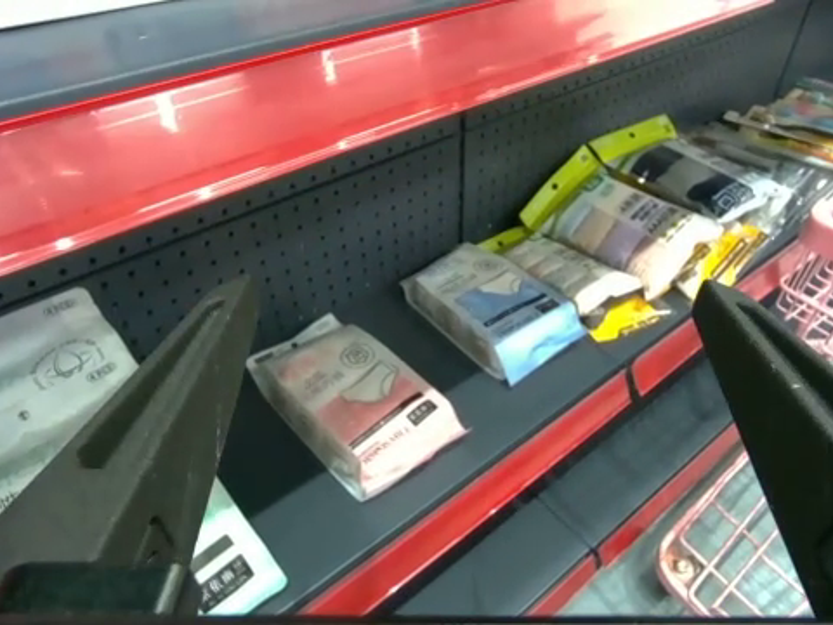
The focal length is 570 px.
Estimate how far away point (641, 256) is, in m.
0.665
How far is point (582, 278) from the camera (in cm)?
64.7
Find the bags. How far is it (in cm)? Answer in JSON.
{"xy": [360, 408], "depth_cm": 52.2}
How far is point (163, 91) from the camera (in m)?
0.168
